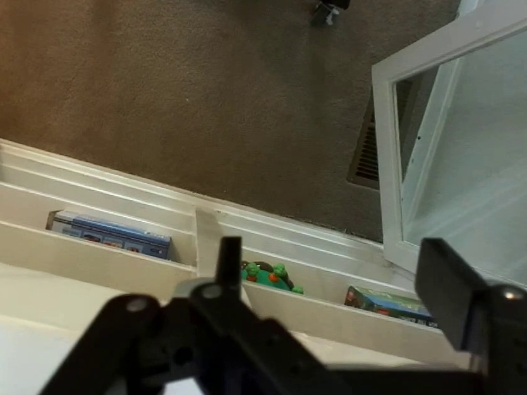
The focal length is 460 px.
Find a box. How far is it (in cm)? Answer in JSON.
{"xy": [76, 225], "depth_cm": 75.7}
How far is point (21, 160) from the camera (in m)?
1.11
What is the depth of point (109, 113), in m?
1.18
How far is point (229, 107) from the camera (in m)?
1.21
